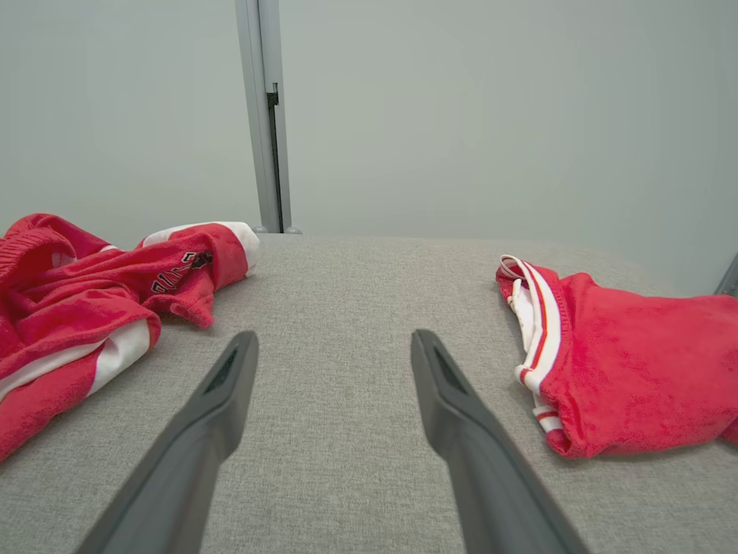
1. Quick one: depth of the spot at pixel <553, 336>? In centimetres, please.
26.4 centimetres
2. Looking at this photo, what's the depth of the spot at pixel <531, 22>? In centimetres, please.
66.4 centimetres
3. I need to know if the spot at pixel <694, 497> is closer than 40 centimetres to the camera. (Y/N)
Y
